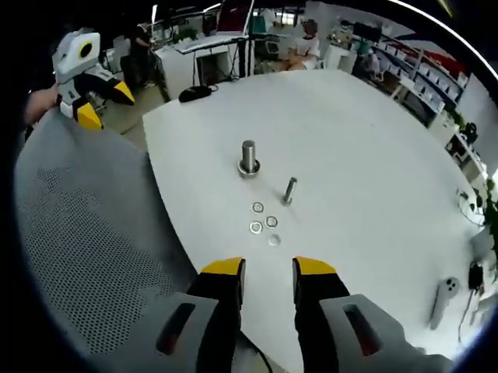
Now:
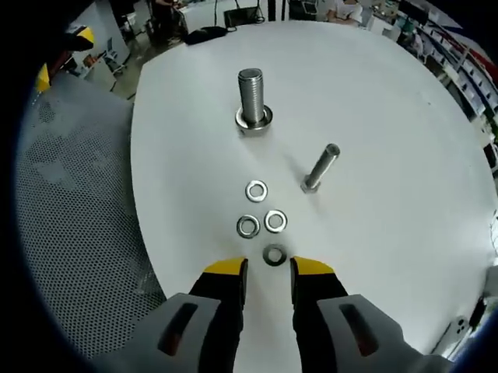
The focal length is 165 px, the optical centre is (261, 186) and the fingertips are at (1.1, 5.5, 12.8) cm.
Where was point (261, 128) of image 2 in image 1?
[254, 173]
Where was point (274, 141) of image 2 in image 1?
[262, 180]
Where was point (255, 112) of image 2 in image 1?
[250, 164]
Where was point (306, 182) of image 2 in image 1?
[283, 199]
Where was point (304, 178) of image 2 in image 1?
[282, 198]
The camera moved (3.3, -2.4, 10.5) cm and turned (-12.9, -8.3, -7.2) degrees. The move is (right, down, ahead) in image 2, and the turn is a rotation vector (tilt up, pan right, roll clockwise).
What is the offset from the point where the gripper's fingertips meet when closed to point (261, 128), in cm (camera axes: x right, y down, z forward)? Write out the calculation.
In image 1: (254, 173)
Lens distortion: small
Corrected for the turn = (254, 173) rotated by (12.9, 8.3, 7.2) degrees = (282, 135)
Parallax in x = 282 - 261 = 21 px
Pixels from centre = 282 - 261 = 21 px
Depth = (focal length * move right - pixels from centre * move ahead) / parallax = (165 * 3.3 - 21 * 10.5) / 21 = (544.5 - 220.5) / 21 = 324 / 21 = 15.4 cm
Right of the camera: about 0.1 cm
Down from the camera: about -5.7 cm
From the fingertips = (right, down, depth) - fingertips = (0.1, -5.7, 15.4) - (1.1, 5.5, 12.8) = (-1.0, -11.2, 2.6) cm
Would the fingertips close on that exact spot? no
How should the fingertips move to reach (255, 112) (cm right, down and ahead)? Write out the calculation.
In image 1: (250, 164)
Lens distortion: small
Corrected for the turn = (250, 164) rotated by (12.9, 8.3, 7.2) degrees = (280, 125)
Parallax in x = 280 - 255 = 25 px
Pixels from centre = 280 - 261 = 19 px
Depth = (focal length * move right - pixels from centre * move ahead) / parallax = (165 * 3.3 - 19 * 10.5) / 25 = (544.5 - 199.5) / 25 = 345 / 25 = 13.8 cm
Right of the camera: about -0.5 cm
Down from the camera: about -6.7 cm
From the fingertips = (right, down, depth) - fingertips = (-0.5, -6.7, 13.8) - (1.1, 5.5, 12.8) = (-1.6, -12.2, 1.0) cm
Would the fingertips close on that exact spot? no
